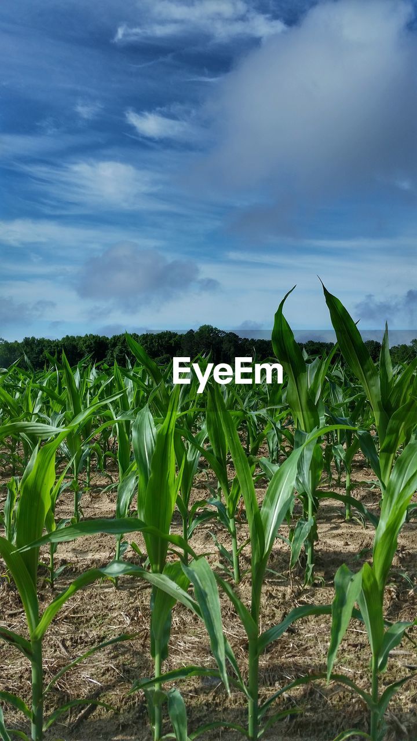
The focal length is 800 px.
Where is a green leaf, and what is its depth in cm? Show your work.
Location: (160, 488)
Endpoints: (153, 569), (176, 386)
Apparent size = √((176 − 153)² + (569 − 386)²) = 184 px
Physical size ≈ 35.0 cm
Distance = focal length × physical size / apparent size = 800 × 35.0 / 184 = 152.2 cm
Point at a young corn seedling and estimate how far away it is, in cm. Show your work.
Location: (303, 421)
Endpoints: (292, 288), (313, 579)
Apparent size = √((313 − 292)² + (579 − 288)²) = 292 px
Physical size ≈ 73.1 cm
Distance = focal length × physical size / apparent size = 800 × 73.1 / 292 = 200.3 cm
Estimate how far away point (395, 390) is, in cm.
188.4
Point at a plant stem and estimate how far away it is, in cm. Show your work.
Location: (310, 545)
Endpoints: (309, 583), (310, 496)
Apparent size = √((310 − 309)² + (583 − 496)²) = 87 px
Physical size ≈ 22.6 cm
Distance = focal length × physical size / apparent size = 800 × 22.6 / 87 = 207.8 cm
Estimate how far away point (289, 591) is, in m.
2.04
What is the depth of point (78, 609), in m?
2.01
